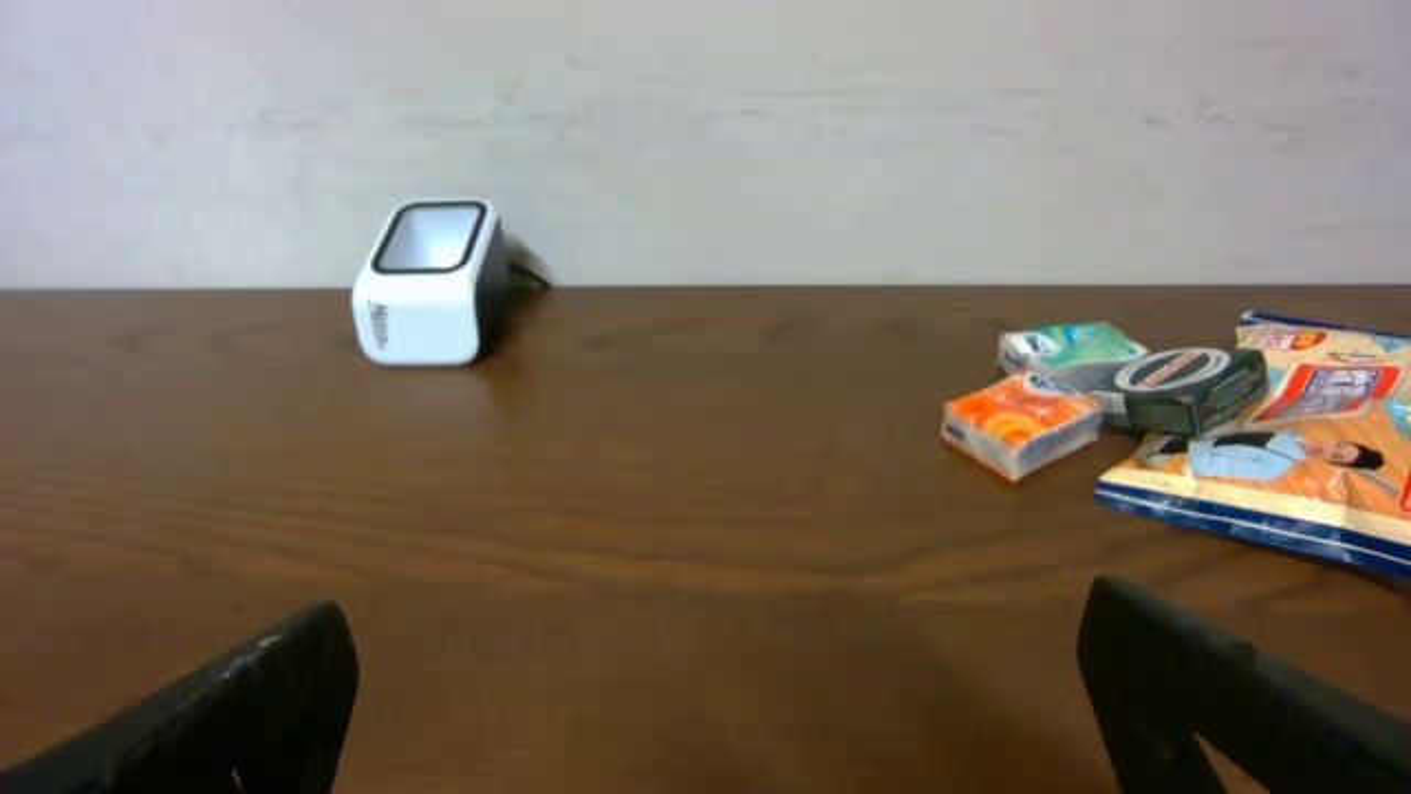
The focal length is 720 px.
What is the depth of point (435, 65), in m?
0.540
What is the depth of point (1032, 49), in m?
0.508
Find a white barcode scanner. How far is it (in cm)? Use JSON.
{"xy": [433, 279], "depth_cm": 48.5}
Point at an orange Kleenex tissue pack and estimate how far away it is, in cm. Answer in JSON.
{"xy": [1026, 420], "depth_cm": 37.9}
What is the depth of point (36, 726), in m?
0.279
